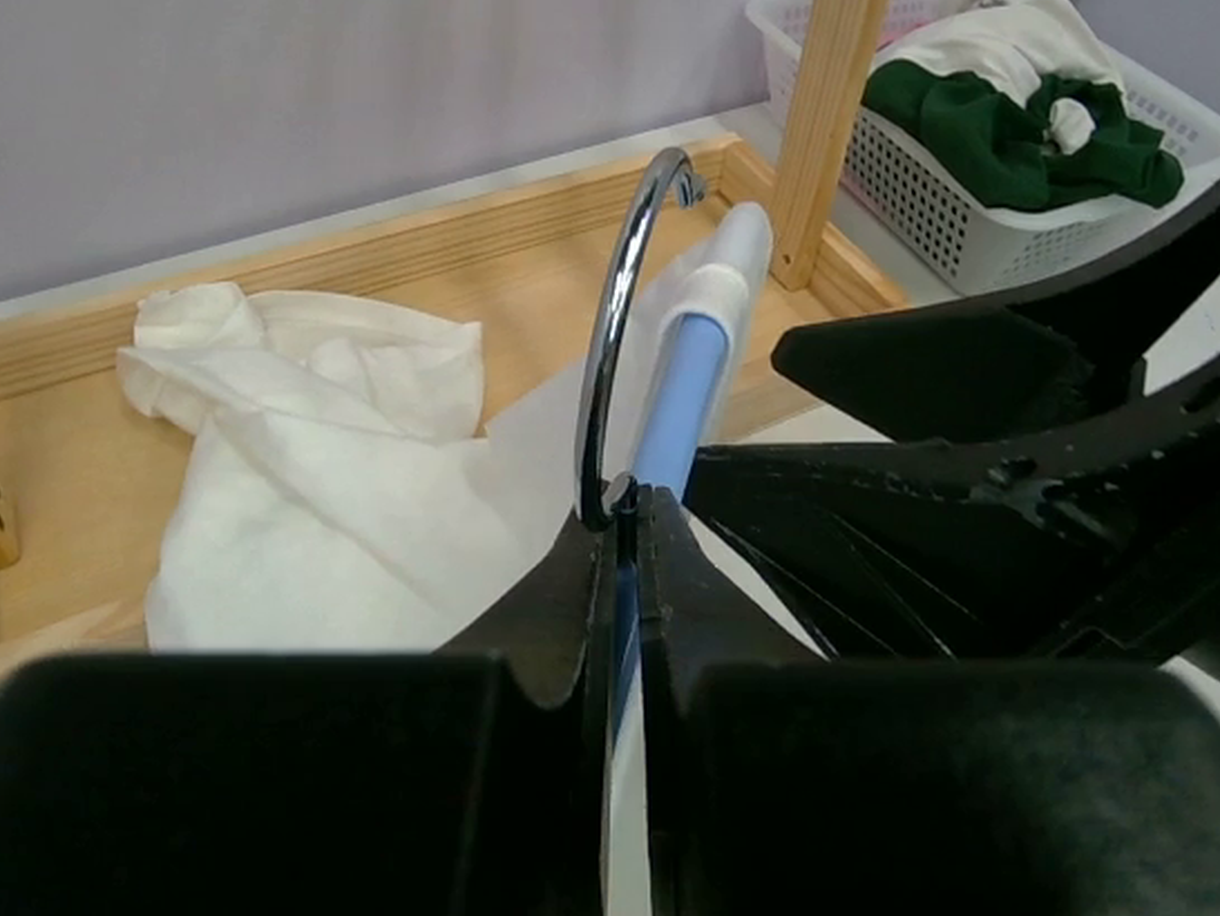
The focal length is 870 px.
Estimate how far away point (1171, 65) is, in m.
0.867
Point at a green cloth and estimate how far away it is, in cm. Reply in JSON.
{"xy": [988, 141], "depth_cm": 55.8}
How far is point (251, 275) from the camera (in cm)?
55.8
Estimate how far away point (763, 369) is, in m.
0.528
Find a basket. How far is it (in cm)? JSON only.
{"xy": [984, 249], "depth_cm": 59.7}
